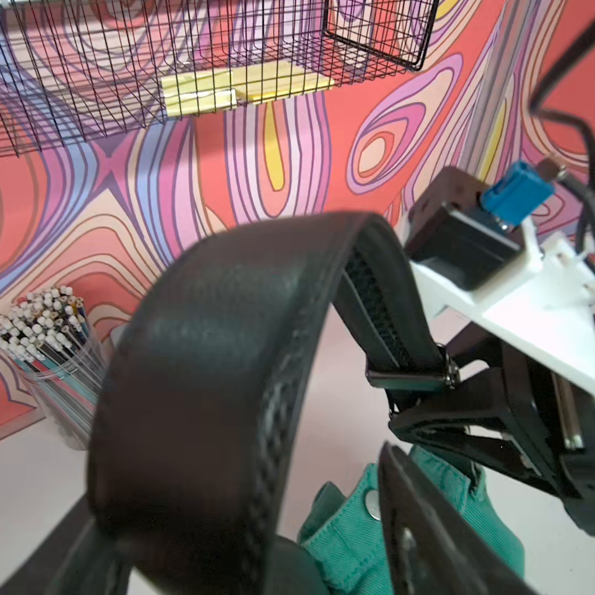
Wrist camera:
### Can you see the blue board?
No.

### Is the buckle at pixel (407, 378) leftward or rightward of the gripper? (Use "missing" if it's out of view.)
right

